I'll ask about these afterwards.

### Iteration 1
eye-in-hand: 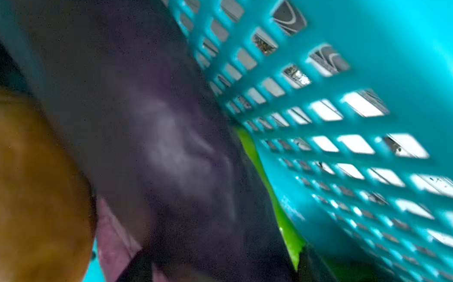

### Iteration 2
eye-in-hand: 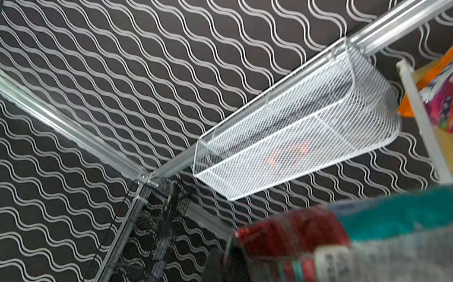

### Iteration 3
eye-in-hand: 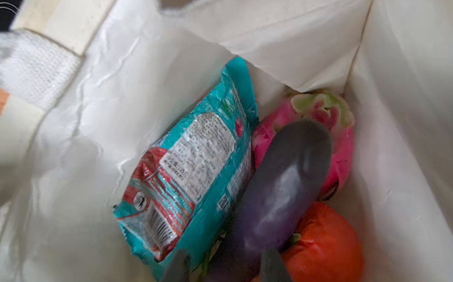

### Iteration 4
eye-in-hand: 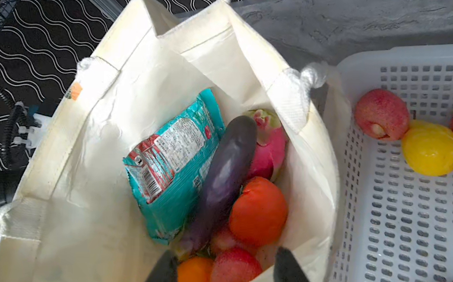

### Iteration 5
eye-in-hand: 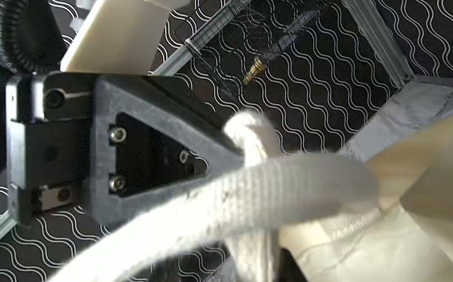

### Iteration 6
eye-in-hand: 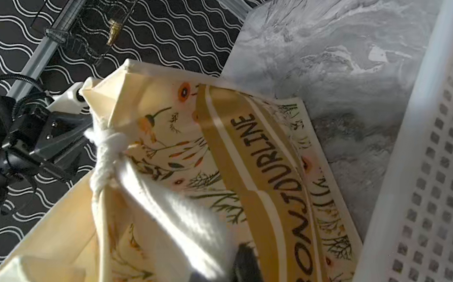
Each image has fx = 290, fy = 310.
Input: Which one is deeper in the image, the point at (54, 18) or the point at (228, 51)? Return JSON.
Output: {"answer": "point at (228, 51)"}
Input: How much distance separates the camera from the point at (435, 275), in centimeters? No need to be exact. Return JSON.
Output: {"answer_cm": 21}
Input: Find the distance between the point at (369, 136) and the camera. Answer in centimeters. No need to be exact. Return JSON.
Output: {"answer_cm": 35}
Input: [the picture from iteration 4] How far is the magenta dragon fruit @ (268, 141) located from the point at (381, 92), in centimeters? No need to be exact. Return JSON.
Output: {"answer_cm": 15}
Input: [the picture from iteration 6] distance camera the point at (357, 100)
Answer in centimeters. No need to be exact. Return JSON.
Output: {"answer_cm": 38}
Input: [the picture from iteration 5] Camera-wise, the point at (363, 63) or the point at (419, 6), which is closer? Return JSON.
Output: {"answer": "point at (419, 6)"}
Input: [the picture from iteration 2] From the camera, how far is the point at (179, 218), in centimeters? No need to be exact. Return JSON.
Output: {"answer_cm": 103}
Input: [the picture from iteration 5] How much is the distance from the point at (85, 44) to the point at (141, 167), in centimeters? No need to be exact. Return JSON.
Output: {"answer_cm": 6}
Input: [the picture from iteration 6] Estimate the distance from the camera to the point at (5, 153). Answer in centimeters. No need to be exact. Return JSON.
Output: {"answer_cm": 43}
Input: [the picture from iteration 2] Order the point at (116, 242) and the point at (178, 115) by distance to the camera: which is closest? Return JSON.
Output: {"answer": "point at (178, 115)"}
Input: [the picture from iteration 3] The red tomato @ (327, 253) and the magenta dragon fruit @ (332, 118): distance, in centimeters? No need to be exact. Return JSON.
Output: {"answer_cm": 10}
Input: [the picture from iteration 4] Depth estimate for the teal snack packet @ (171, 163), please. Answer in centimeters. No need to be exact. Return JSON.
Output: {"answer_cm": 37}
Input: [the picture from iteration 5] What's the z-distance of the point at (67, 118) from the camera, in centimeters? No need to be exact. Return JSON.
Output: {"answer_cm": 13}
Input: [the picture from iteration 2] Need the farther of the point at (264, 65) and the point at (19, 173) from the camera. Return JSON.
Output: {"answer": "point at (19, 173)"}
